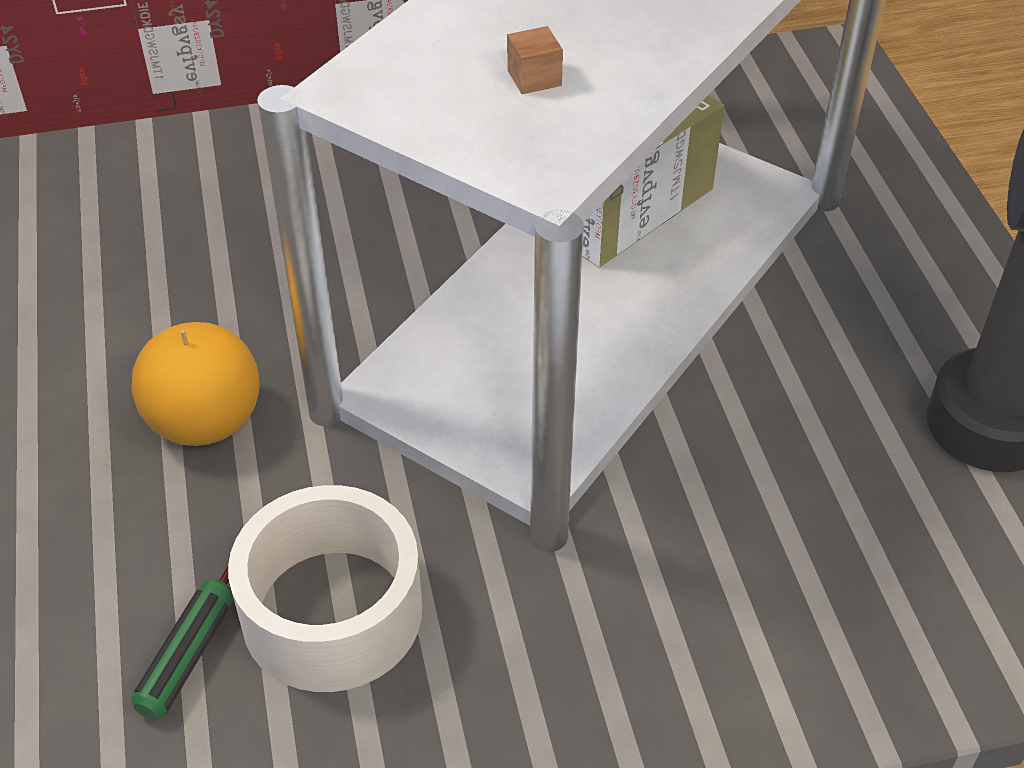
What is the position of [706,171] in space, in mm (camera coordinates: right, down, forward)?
(128, -140, 929)

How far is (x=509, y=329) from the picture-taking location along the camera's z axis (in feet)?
2.831

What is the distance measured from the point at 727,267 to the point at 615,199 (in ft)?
0.296

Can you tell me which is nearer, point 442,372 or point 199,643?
point 199,643

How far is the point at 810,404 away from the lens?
0.840 metres

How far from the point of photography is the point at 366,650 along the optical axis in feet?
2.273

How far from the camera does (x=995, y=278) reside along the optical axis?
2.990 ft

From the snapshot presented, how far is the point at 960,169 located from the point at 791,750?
1.561 feet

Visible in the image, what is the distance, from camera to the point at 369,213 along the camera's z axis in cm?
95.3

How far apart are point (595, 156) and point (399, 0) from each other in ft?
2.129

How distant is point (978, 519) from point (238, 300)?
1.531 feet

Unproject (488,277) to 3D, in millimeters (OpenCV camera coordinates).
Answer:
(-15, -68, 893)

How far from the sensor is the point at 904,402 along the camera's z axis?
0.841 metres

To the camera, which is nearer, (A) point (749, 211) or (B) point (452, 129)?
(B) point (452, 129)

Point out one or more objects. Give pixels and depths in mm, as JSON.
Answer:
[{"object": "screwdriver", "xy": [182, 648], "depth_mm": 706}]

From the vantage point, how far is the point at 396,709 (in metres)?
0.705

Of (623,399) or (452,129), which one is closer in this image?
(452,129)

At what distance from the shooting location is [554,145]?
0.642 m
